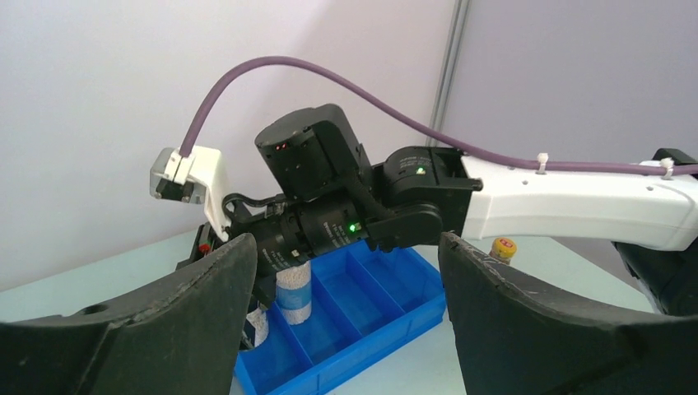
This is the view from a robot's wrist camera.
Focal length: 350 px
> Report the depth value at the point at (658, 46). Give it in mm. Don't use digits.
six hundred twenty-nine millimetres
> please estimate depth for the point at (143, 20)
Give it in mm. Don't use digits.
five hundred thirty-five millimetres
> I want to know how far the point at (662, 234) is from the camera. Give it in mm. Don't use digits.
two hundred seventy millimetres
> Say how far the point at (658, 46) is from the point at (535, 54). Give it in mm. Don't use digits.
two hundred twenty-two millimetres
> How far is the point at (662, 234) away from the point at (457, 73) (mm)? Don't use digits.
eight hundred seven millimetres
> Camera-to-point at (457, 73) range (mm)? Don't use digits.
nine hundred eighty-two millimetres
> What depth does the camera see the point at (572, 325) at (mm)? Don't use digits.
sixty-one millimetres
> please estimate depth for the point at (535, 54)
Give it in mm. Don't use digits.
eight hundred millimetres
